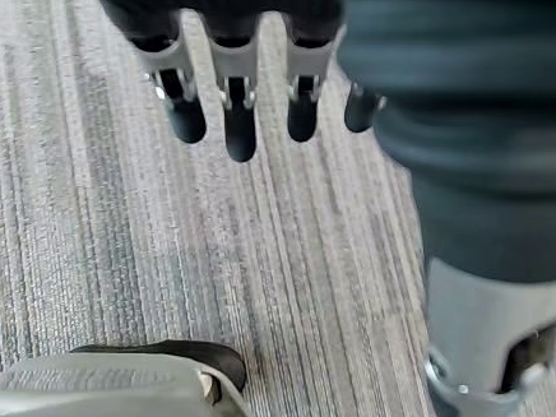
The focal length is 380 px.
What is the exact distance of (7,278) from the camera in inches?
15.03

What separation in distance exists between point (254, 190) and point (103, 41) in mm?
243

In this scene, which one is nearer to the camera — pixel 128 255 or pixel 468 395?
pixel 468 395

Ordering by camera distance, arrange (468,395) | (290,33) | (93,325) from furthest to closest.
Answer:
(93,325), (290,33), (468,395)

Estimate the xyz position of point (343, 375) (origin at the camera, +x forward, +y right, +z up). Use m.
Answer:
(0.429, 0.075, -0.189)

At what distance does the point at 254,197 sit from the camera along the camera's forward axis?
45.2 centimetres

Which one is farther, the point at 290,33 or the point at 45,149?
the point at 45,149

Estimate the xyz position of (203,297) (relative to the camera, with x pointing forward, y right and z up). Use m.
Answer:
(0.415, -0.080, -0.097)

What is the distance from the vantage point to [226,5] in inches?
3.03

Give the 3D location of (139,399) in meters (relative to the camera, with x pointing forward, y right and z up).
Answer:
(0.137, -0.050, -0.069)

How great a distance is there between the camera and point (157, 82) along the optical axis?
144 millimetres

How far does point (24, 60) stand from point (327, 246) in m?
0.39

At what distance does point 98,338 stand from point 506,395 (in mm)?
407

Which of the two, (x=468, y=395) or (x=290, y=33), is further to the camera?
(x=290, y=33)

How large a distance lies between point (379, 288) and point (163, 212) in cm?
26.9

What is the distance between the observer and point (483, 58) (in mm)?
41

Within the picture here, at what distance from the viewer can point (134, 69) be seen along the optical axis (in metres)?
0.45

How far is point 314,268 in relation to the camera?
44.9cm

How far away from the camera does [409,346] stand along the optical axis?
45.4cm

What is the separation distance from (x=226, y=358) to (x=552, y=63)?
39.8 cm

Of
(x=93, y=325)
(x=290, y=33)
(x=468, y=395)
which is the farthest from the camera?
(x=93, y=325)

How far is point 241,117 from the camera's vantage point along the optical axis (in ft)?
0.52

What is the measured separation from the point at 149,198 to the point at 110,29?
0.20 m
